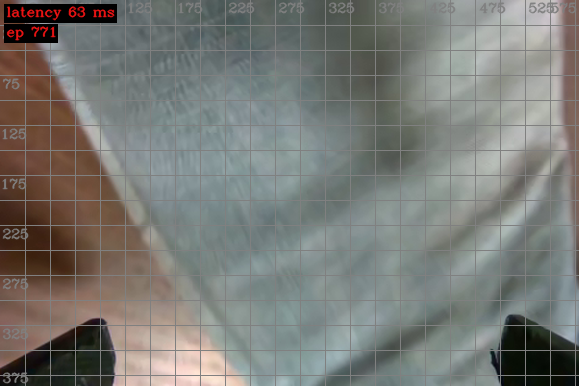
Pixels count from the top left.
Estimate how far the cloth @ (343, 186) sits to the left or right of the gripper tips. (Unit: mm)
13 millimeters to the right, approximately.
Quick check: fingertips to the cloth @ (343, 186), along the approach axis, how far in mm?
59 millimeters from the fingertips.
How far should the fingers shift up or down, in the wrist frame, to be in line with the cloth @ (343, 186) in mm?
Move 13 millimeters up.
